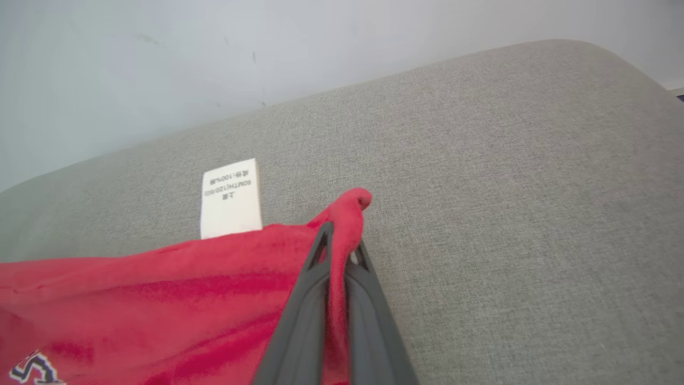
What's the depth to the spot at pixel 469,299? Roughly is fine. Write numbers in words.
Fifteen centimetres
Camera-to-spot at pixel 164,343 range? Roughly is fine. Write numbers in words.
Seventeen centimetres
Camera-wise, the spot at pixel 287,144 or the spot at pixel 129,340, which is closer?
The spot at pixel 129,340
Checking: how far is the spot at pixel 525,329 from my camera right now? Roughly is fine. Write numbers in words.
Thirteen centimetres
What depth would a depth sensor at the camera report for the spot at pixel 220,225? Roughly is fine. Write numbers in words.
Twenty-three centimetres
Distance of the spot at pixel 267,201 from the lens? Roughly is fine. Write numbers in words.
Twenty-three centimetres
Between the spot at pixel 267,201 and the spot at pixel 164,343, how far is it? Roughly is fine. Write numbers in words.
Twelve centimetres
